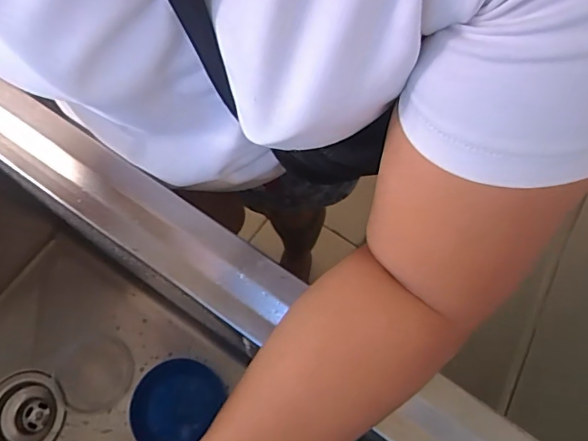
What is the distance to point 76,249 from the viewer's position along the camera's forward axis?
0.79 m

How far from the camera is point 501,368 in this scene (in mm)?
693

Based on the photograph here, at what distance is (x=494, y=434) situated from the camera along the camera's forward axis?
1.080 ft

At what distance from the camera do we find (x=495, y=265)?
0.872ft

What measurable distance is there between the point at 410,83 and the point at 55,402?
698 millimetres

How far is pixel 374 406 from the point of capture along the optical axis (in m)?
0.29

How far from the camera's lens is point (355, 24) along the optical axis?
194 mm

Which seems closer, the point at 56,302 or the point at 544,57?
the point at 544,57

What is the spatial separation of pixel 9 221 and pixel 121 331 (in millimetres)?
242

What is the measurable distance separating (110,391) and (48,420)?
0.10m

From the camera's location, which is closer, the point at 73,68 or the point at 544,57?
the point at 544,57

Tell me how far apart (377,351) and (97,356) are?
57.2cm

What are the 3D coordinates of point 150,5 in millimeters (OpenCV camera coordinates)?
(-67, -101, 234)

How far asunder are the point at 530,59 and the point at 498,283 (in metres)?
0.14

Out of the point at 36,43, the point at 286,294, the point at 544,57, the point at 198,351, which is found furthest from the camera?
the point at 198,351

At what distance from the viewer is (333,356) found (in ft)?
0.88

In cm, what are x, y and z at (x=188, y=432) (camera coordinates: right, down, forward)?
(-13.9, 27.9, 67.6)

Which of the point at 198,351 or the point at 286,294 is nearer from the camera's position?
the point at 286,294

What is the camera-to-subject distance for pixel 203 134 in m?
0.34

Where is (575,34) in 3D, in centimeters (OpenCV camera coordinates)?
(9.2, -6.1, 16.0)

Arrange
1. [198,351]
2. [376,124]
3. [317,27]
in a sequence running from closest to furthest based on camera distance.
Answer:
[317,27] → [376,124] → [198,351]

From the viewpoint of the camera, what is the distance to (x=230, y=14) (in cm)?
21.4

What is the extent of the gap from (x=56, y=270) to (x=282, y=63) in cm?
67.3
